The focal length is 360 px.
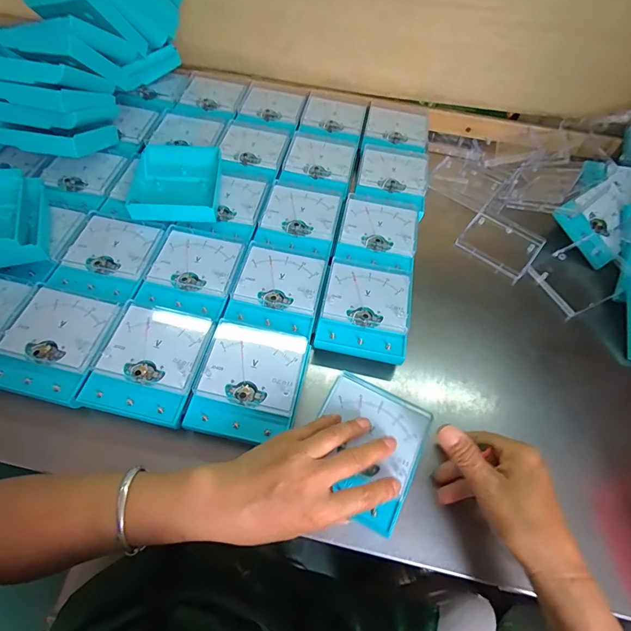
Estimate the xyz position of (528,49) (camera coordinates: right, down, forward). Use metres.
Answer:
(0.320, -0.398, 0.567)

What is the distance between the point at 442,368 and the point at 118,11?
62.6 centimetres

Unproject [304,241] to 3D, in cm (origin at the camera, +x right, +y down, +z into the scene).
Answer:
(-1.4, -9.2, 45.7)

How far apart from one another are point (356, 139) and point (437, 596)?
0.72 metres

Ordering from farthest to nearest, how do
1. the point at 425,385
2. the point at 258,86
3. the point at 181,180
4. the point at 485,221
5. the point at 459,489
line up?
the point at 258,86 → the point at 485,221 → the point at 181,180 → the point at 425,385 → the point at 459,489

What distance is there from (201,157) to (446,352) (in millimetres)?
405

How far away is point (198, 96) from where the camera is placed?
1.969 ft

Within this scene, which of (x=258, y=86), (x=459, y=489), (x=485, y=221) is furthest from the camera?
(x=258, y=86)

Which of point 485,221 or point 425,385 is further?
point 485,221

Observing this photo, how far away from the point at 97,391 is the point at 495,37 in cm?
72.0

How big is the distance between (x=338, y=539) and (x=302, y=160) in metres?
0.48

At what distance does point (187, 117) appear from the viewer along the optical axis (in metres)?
0.57

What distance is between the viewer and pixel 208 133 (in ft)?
1.81

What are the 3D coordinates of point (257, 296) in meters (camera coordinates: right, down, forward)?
(-0.066, -0.020, 0.406)

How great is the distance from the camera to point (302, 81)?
2.104 ft

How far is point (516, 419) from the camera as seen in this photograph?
0.39m

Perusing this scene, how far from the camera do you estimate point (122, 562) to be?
44.8 cm

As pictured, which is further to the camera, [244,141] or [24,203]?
[244,141]

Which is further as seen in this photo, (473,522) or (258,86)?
(258,86)

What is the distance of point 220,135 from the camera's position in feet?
1.80

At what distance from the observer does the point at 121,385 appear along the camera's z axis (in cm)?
33.9

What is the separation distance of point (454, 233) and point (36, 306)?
1.721ft

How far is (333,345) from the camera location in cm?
38.8
